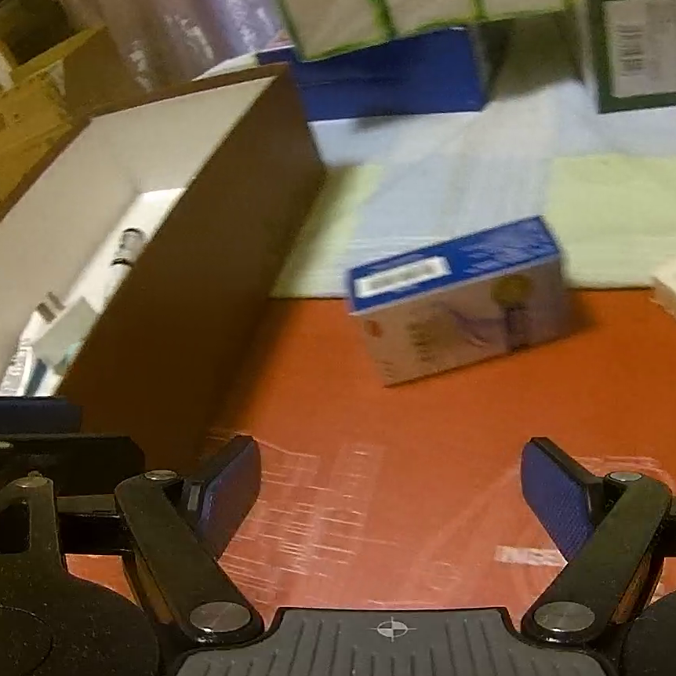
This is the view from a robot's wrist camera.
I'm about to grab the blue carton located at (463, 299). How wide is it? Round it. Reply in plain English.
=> Just about 7 centimeters.
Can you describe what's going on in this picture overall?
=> A two-fingered gripper with blue pads is open over an orange-red surface, facing a small blue and pale box. To the left is an open brown box with a white interior and a few small items inside. More boxes stand in the background on a cloth of pale blue and green patches.
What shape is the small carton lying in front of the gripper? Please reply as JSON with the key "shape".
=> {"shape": "rectangular box"}
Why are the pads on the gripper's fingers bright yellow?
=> The finger pads are actually dark blue, not yellow.
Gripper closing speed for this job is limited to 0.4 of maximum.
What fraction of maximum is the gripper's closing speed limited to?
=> 0.4 of maximum
